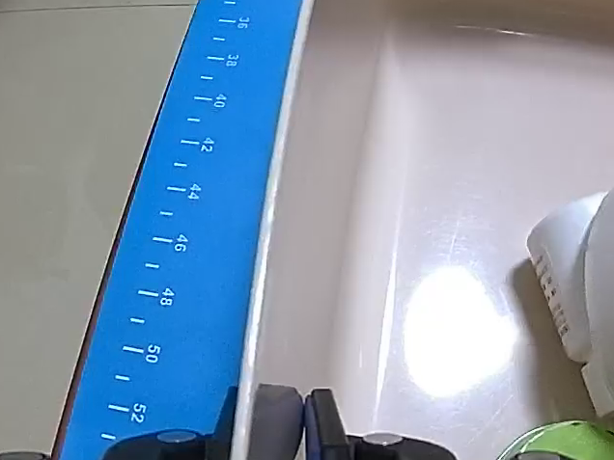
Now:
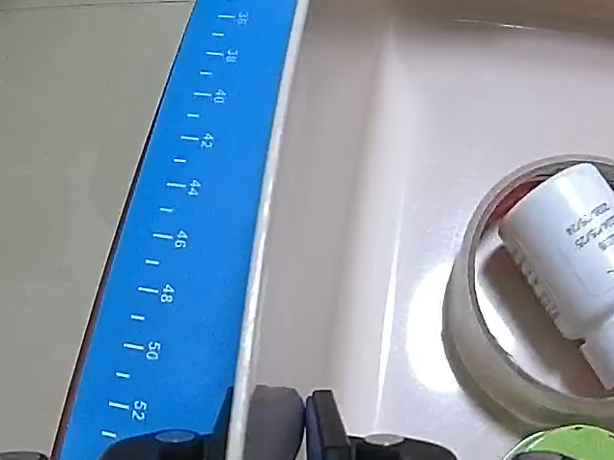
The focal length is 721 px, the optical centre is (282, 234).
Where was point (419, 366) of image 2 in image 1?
[416, 368]
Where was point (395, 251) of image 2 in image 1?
[394, 255]
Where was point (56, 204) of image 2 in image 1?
[54, 206]
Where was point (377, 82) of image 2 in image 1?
[377, 88]
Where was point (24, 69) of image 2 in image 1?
[23, 71]
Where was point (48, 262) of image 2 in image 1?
[46, 264]
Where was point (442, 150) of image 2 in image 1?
[441, 155]
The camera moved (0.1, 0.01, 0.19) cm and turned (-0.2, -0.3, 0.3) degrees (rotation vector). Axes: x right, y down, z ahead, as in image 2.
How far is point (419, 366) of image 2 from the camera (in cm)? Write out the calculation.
Same point in image 1: (416, 368)
Lens distortion: small
Corrected for the turn = (416, 368) rotated by (0.2, 0.3, -0.3) degrees = (421, 365)
Parallax in x = 421 − 419 = 2 px, too small to triangulate
Depth by eye ≈ 21.4 cm
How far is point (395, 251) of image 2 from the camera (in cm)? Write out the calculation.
Same point in image 1: (394, 255)
Lens distortion: small
Corrected for the turn = (394, 255) rotated by (0.2, 0.3, -0.3) degrees = (398, 252)
Parallax in x = 398 − 395 = 3 px, too small to triangulate
Depth by eye ≈ 23.1 cm
